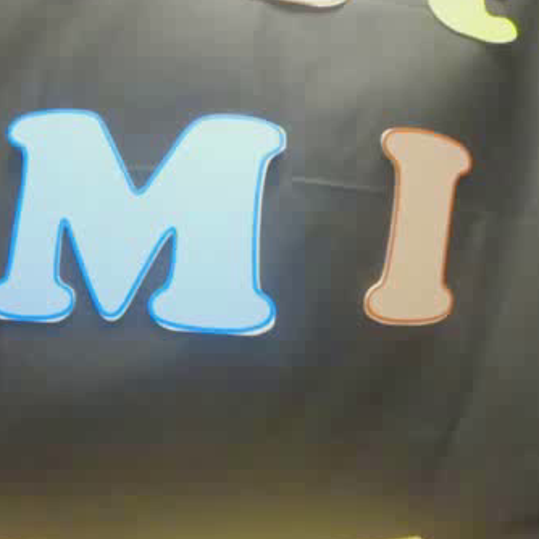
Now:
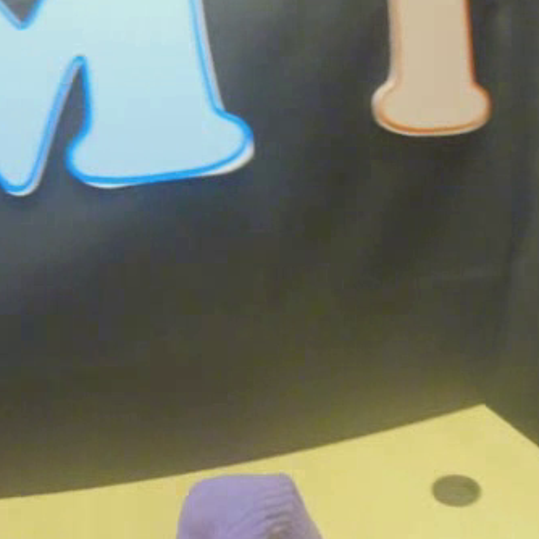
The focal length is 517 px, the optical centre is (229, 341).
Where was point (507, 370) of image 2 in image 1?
[439, 512]
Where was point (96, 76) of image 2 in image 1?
[180, 246]
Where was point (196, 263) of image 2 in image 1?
[218, 393]
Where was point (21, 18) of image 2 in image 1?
[137, 185]
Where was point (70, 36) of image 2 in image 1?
[168, 210]
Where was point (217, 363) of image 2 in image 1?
[215, 468]
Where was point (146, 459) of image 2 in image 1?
[141, 534]
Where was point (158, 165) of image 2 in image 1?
[209, 322]
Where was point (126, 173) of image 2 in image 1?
[186, 323]
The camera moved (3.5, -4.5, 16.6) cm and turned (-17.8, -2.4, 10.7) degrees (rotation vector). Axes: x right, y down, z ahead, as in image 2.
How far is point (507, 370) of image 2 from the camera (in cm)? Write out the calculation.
Same point in image 1: (439, 512)
Lens distortion: too large to triangulate
Estimated depth ≈ 57.5 cm
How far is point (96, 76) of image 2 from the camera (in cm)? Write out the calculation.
Same point in image 1: (180, 246)
Lens distortion: too large to triangulate
Estimated depth ≈ 34.7 cm
